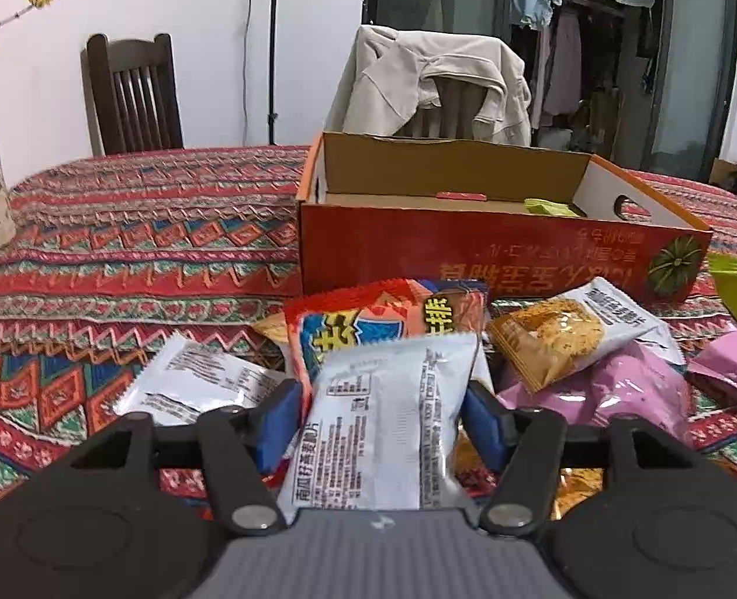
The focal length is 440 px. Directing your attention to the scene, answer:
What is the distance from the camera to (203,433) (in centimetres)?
8.8

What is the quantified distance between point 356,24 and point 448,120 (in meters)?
0.853

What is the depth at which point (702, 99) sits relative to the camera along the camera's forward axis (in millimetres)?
1892

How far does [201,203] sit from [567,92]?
342.7cm

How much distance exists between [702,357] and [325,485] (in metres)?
0.257

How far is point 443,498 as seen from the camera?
0.107 metres

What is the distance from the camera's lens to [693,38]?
1671 mm

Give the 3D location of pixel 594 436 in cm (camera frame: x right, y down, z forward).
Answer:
(5.3, 3.3, 9.0)

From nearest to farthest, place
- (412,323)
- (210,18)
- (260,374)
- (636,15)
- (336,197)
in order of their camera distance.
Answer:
(412,323)
(260,374)
(336,197)
(210,18)
(636,15)

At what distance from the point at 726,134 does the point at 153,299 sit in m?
3.094

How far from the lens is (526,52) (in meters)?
2.685

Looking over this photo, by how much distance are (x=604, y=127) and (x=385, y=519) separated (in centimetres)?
424.7

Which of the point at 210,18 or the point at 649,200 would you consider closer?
the point at 649,200

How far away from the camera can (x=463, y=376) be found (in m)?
0.136

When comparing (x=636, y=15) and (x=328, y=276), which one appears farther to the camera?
(x=636, y=15)

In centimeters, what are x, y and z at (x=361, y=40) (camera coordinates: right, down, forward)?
(-2.4, -70.3, 104.1)

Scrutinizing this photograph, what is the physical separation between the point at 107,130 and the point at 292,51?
1.128 metres

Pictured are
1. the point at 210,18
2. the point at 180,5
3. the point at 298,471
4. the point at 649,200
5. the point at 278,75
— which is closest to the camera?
the point at 298,471

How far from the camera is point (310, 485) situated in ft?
0.371

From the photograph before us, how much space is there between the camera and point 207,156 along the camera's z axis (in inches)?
23.78

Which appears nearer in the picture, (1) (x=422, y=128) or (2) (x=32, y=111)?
(2) (x=32, y=111)

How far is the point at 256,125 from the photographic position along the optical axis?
5.545 ft

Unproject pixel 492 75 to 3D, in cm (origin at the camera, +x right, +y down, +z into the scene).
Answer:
(34.2, -62.3, 107.0)
